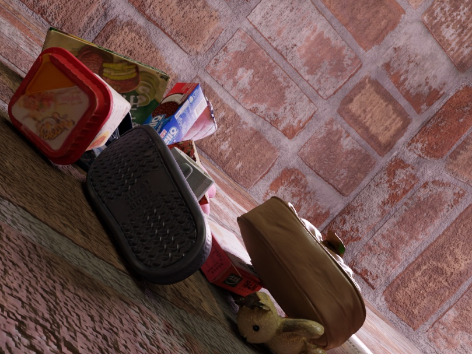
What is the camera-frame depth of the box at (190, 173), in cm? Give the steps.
Edge pixels: (173, 143), (208, 209)
Actual size across the view: about 12.9 cm
Apparent size = sqrt((208 - 173)^2 + (209 - 143)^2) = 75 px
Focal length: about 540 px
Distance = focal length * actual size / apparent size = 540 * 12.9 / 75 = 92.9 cm
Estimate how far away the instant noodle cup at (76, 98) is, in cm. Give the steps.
Edge pixels: (25, 75), (106, 142)
Actual size across the view: about 13.3 cm
Apparent size = sqrt((106 - 25)^2 + (142 - 75)^2) = 105 px
Distance = focal length * actual size / apparent size = 540 * 13.3 / 105 = 68.4 cm
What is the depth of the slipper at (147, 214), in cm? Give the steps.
Edge pixels: (110, 144), (189, 277)
Actual size across the view: about 17.7 cm
Apparent size = sqrt((189 - 110)^2 + (277 - 144)^2) = 155 px
Distance = focal length * actual size / apparent size = 540 * 17.7 / 155 = 61.7 cm
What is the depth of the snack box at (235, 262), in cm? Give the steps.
Edge pixels: (207, 218), (245, 296)
Actual size across the view: about 12.5 cm
Apparent size = sqrt((245 - 207)^2 + (296 - 218)^2) = 87 px
Distance = focal length * actual size / apparent size = 540 * 12.5 / 87 = 77.6 cm
